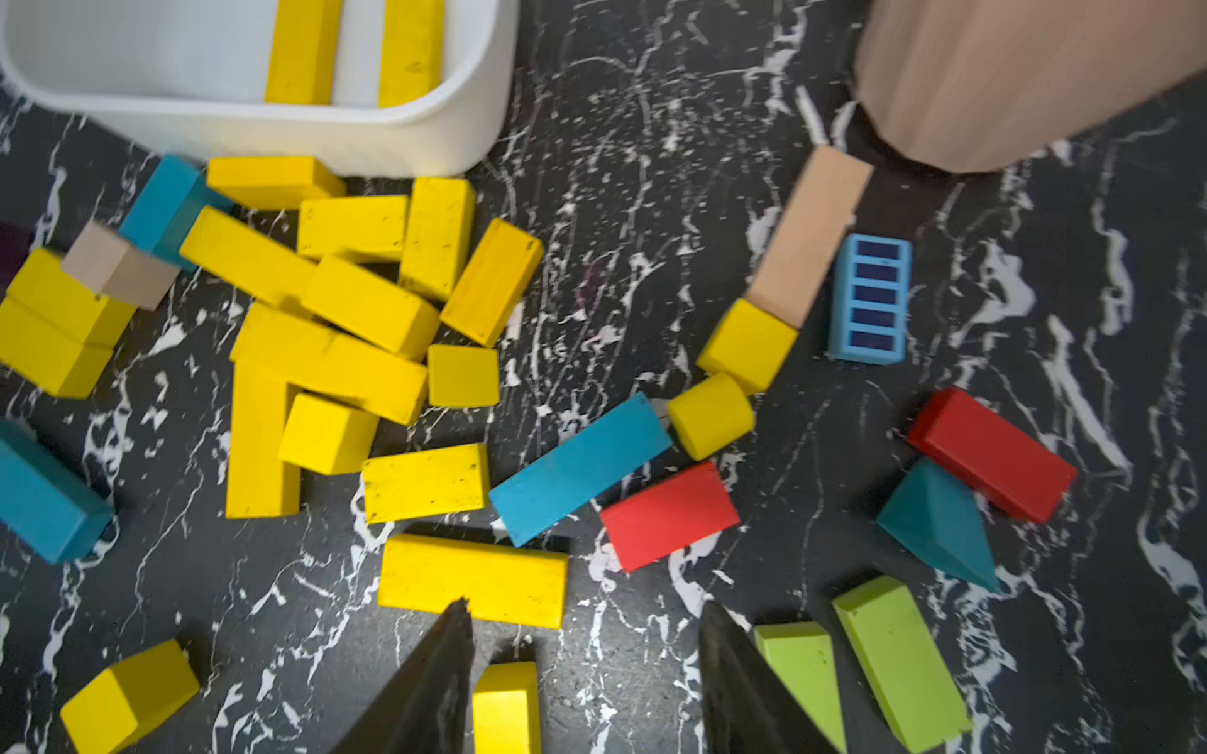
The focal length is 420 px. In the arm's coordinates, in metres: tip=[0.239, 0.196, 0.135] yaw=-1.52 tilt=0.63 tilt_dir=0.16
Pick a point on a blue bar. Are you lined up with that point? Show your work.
Blue bar: pixel (572, 475)
Where the gripper would land if lowered straight down: (605, 535)
Gap right in the image ≈ -0.016 m
Gap up in the image ≈ 0.026 m
Image right, in the arm's axes = (cos(yaw), sin(yaw)) = (cos(-1.52), sin(-1.52)) = (0.051, -0.999)
Image up, in the arm's axes = (-sin(yaw), cos(yaw)) = (0.999, 0.051)
Move = gap right × image right + gap up × image up = -0.016 × (0.051, -0.999) + 0.026 × (0.999, 0.051) = (0.025, 0.017) m
New position = tip + move = (0.239, 0.196) + (0.025, 0.017) = (0.264, 0.213) m
Distance to move = √(0.025² + 0.017²) = 0.030 m
Lined up (within 0.02 m)? 0.030 ≥ 0.02, so no
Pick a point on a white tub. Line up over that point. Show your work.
White tub: pixel (161, 66)
Where the gripper would land if lowered straight down: (605, 535)
Gap right in the image ≈ -0.267 m
Gap up in the image ≈ 0.248 m
Image right, in the arm's axes = (cos(yaw), sin(yaw)) = (cos(-1.52), sin(-1.52)) = (0.051, -0.999)
Image up, in the arm's axes = (-sin(yaw), cos(yaw)) = (0.999, 0.051)
Move = gap right × image right + gap up × image up = -0.267 × (0.051, -0.999) + 0.248 × (0.999, 0.051) = (0.234, 0.279) m
New position = tip + move = (0.239, 0.196) + (0.234, 0.279) = (0.473, 0.475) m
Distance to move = √(0.234² + 0.279²) = 0.364 m
Already lined up (within 0.02 m)? 0.364 ≥ 0.02, so no
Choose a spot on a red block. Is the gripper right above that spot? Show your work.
Red block: pixel (974, 443)
Where the gripper would land if lowered straight down: (605, 535)
Gap right in the image ≈ 0.171 m
Gap up in the image ≈ 0.041 m
Image right, in the arm's axes = (cos(yaw), sin(yaw)) = (cos(-1.52), sin(-1.52)) = (0.051, -0.999)
Image up, in the arm's axes = (-sin(yaw), cos(yaw)) = (0.999, 0.051)
Move = gap right × image right + gap up × image up = 0.171 × (0.051, -0.999) + 0.041 × (0.999, 0.051) = (0.050, -0.169) m
New position = tip + move = (0.239, 0.196) + (0.050, -0.169) = (0.289, 0.027) m
Distance to move = √(0.050² + (-0.169)²) = 0.176 m
Lined up (within 0.02 m)? 0.176 ≥ 0.02, so no
